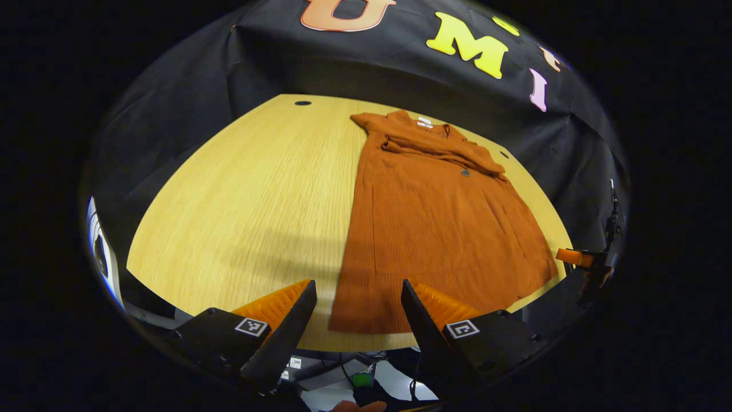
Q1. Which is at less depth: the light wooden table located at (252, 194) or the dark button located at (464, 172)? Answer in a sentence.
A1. I'd say the light wooden table.

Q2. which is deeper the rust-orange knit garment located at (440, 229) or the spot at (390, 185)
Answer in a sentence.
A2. It would be the spot at (390, 185).

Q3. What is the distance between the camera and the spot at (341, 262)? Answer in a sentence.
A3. It's roughly 16.0 centimeters from the lens.

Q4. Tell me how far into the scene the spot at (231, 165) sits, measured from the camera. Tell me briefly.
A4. 21.2 centimeters.

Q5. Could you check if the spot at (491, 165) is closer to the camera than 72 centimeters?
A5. yes

